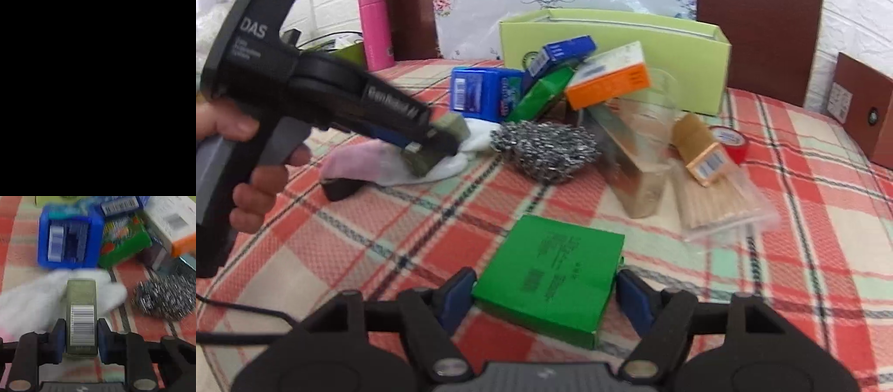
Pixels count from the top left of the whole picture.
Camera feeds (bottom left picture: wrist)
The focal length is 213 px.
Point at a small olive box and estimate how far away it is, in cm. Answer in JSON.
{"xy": [81, 307], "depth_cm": 13.9}
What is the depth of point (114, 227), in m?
0.224
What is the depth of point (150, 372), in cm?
6.6
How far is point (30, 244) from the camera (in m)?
0.234
